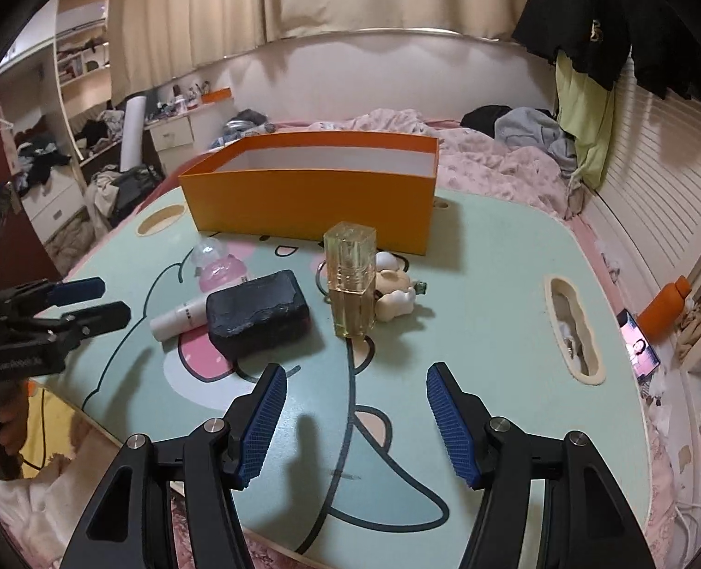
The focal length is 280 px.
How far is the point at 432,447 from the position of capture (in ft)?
0.381

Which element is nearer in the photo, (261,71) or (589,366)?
(589,366)

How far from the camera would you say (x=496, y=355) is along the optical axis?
152mm

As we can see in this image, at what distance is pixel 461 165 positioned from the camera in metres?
0.767

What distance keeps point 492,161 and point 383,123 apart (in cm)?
47.8

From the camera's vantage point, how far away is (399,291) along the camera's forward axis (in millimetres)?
162

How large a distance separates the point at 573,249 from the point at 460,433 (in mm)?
268

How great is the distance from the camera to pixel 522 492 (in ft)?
0.142

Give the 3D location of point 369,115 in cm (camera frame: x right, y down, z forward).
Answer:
(7.9, -73.3, 106.9)

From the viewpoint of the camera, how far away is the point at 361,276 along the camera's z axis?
13.6 cm

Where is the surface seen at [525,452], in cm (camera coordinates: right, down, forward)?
(4.7, 4.5, 5.6)

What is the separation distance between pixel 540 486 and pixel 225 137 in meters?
1.868

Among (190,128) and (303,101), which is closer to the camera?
(190,128)

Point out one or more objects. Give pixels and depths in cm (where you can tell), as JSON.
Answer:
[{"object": "pink capsule", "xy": [220, 265], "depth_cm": 20.6}, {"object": "orange box", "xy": [310, 203], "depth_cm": 21.7}, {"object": "cream toy", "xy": [393, 290], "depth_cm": 16.2}, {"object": "white tube", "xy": [178, 318], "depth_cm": 16.4}, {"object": "bed", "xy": [495, 161], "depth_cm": 83.6}, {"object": "clear bottle", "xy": [352, 281]}]

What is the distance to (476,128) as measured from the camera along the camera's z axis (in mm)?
1103

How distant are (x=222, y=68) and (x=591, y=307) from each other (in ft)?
6.857

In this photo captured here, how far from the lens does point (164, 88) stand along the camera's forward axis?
1.417 metres
